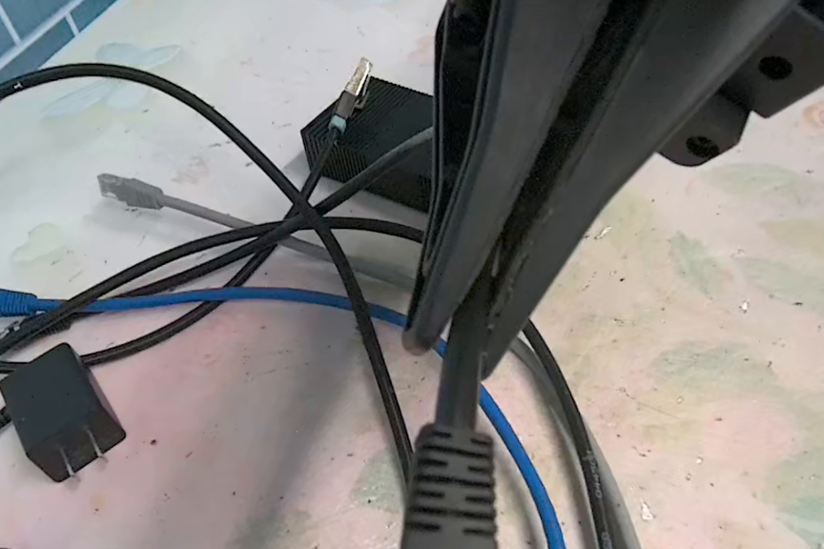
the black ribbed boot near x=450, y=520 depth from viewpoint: 8.1 centimeters
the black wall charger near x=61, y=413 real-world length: 5.4 centimeters
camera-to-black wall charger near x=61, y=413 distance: 28.1 centimeters
